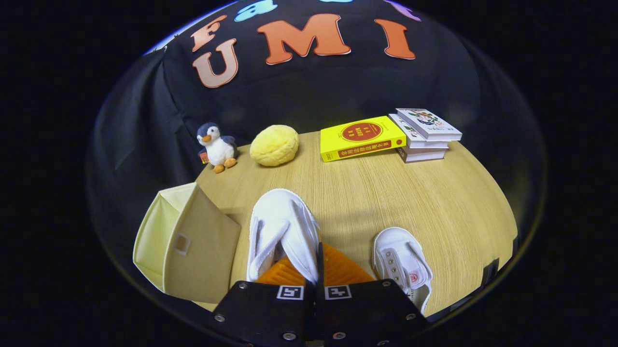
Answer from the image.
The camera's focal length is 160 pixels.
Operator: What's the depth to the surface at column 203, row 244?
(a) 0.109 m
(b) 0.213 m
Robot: b
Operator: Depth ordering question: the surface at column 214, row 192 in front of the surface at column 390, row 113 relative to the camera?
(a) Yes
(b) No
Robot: a
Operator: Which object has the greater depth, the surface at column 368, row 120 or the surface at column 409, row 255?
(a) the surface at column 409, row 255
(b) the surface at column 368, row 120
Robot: b
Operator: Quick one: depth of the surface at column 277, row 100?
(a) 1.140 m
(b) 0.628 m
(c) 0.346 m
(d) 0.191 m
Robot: b
